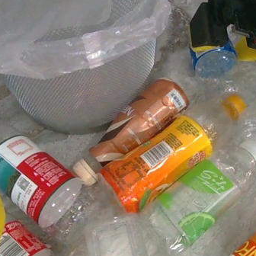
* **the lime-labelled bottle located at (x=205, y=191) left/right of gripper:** right
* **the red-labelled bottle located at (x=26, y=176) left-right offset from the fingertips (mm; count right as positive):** -131
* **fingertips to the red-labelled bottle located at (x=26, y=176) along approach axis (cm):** 17.6
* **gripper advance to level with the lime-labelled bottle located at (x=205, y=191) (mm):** 166
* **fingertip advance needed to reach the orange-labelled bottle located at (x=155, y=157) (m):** 0.197
